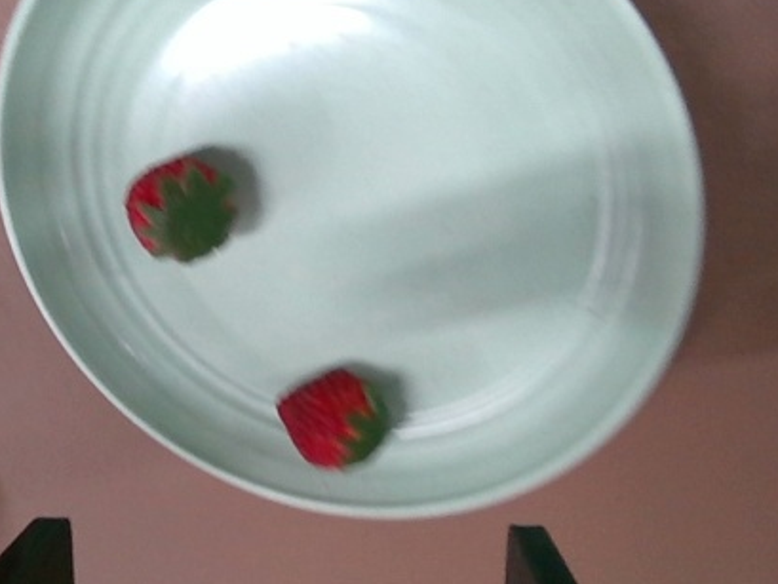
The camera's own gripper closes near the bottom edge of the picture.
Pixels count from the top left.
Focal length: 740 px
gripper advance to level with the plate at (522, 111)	1.4 in.
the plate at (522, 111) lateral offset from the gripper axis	Right by 2.3 in.
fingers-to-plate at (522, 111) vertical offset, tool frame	Up by 4.1 in.
